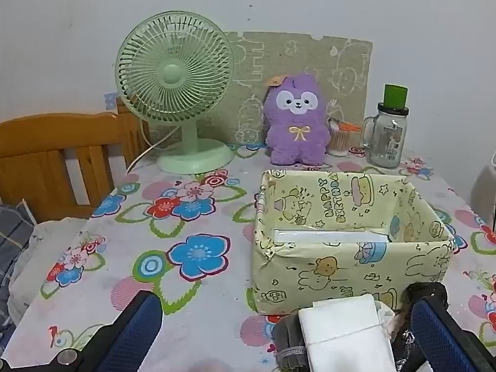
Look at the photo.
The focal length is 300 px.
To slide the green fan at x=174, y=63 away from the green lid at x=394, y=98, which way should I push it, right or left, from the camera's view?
Left.
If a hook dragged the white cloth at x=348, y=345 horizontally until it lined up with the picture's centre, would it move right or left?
Left.
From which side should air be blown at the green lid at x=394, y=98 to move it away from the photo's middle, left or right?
Left.
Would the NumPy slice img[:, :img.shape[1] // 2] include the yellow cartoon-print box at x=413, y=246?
No.
